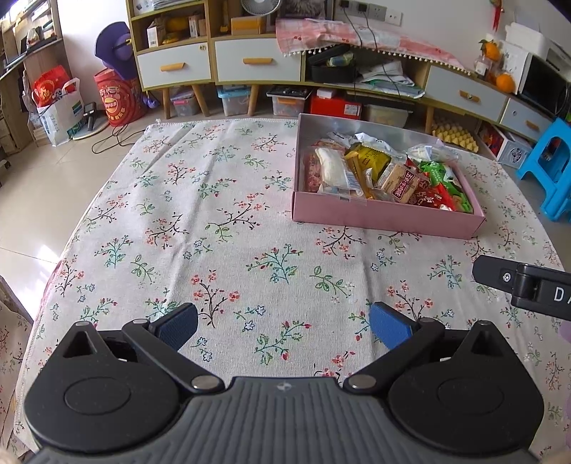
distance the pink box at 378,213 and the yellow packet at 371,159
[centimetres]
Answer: 10.9 cm.
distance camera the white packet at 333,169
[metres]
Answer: 0.289 m.
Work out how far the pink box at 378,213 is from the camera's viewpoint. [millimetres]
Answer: 281 mm.
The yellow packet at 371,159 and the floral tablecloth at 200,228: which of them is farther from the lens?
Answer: The yellow packet.
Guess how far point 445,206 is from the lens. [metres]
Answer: 0.273 m.
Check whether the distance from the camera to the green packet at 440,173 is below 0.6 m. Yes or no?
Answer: Yes.
